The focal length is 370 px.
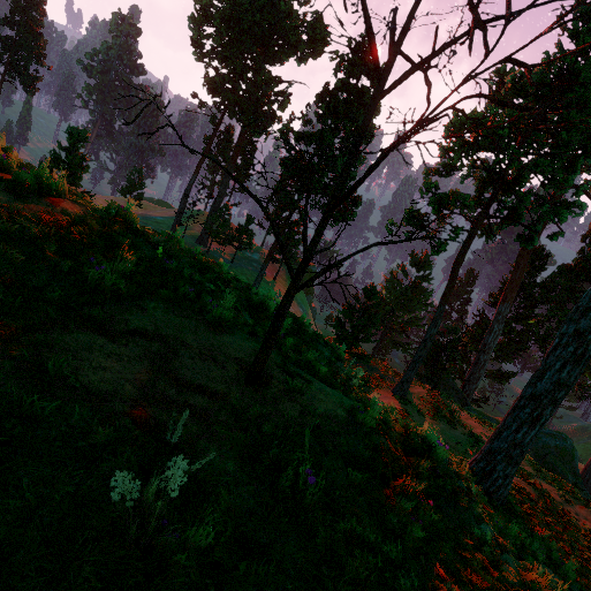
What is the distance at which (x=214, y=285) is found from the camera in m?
7.43

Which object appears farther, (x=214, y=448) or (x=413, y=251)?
(x=413, y=251)

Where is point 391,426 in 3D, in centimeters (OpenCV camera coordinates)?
(150, 206, 590)

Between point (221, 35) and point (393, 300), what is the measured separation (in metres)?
34.9

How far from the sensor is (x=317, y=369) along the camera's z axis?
685cm

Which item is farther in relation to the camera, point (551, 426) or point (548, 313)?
point (551, 426)

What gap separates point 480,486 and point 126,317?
11.5 metres

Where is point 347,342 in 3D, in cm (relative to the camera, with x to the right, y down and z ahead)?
(304, 278, 2197)

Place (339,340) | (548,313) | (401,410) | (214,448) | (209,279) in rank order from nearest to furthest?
(214,448)
(209,279)
(401,410)
(339,340)
(548,313)

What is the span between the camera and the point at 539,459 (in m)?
28.8

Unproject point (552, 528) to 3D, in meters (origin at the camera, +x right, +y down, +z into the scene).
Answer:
(8.31, 7.53, 12.33)

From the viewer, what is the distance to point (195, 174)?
144ft

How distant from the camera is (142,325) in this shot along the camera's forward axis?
14.7 feet

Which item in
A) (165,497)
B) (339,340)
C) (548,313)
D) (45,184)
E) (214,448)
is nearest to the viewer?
(165,497)

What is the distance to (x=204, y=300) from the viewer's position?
5.67 meters

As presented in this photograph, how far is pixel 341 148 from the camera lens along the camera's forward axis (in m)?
29.8

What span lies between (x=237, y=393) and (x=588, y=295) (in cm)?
1078

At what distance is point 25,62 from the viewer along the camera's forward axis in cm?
5093

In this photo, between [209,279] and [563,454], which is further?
[563,454]

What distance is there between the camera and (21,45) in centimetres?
5002

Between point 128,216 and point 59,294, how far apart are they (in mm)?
2415

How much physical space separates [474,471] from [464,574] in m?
8.62

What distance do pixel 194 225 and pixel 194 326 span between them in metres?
54.0
